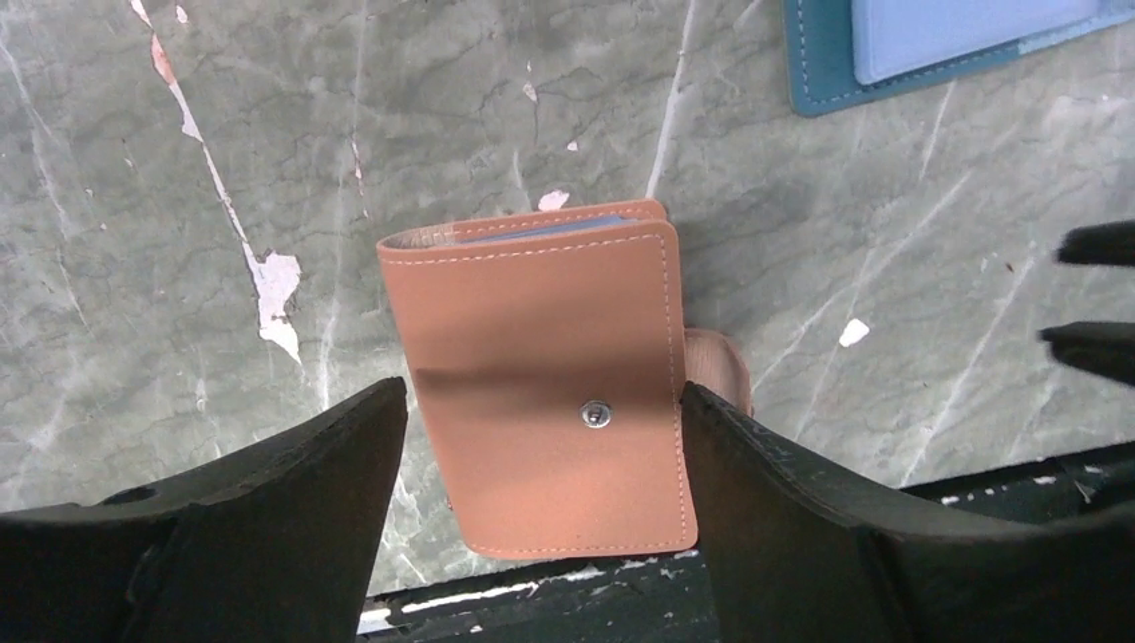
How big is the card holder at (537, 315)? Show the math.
Real size: about 9.9 cm
Edge pixels: (524, 215), (564, 556)
Apparent size = sqrt((564 - 524)^2 + (556 - 215)^2) = 343 px
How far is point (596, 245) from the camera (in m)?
0.131
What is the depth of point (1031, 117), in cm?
16.0
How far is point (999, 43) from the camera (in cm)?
13.8
